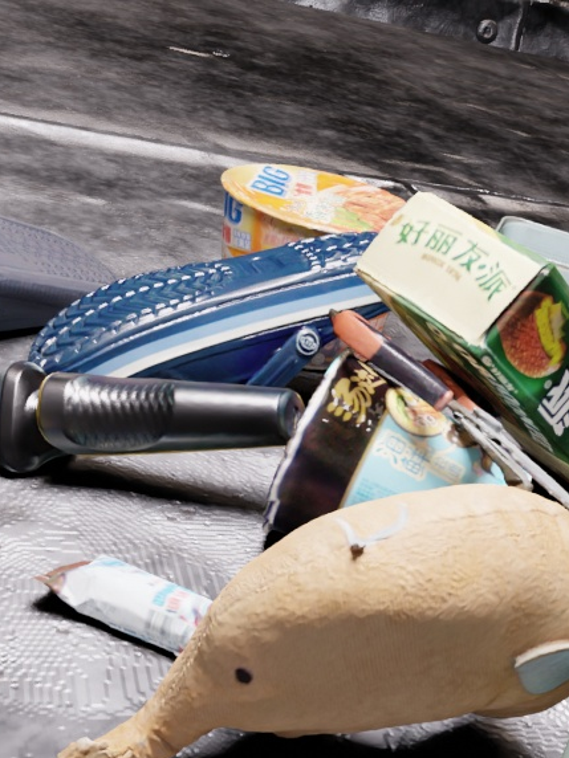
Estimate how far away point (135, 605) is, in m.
0.552
